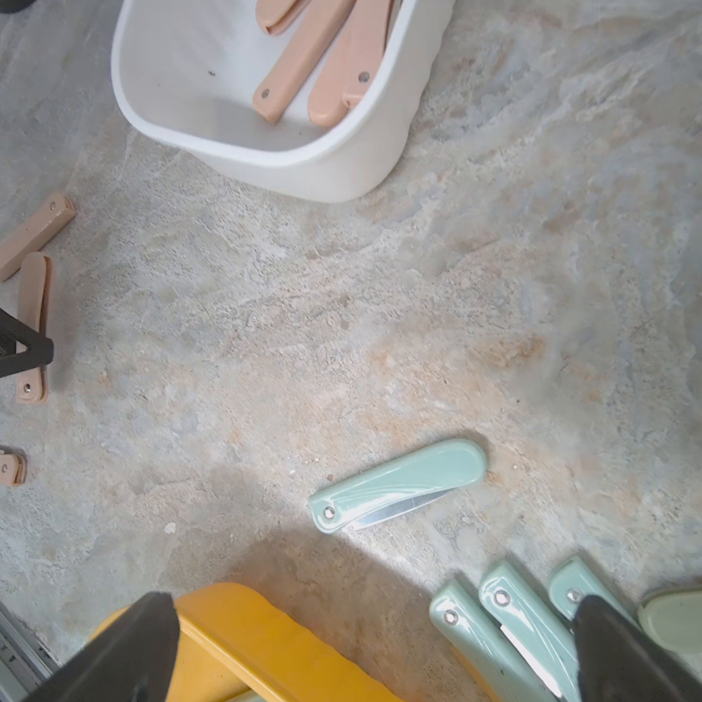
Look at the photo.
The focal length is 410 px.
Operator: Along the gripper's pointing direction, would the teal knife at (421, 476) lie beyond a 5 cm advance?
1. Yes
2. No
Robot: 1
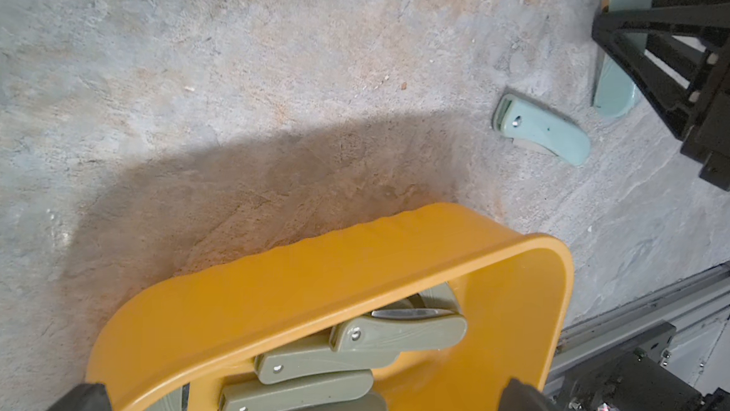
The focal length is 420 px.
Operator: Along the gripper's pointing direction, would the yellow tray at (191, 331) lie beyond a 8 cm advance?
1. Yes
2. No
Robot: 2
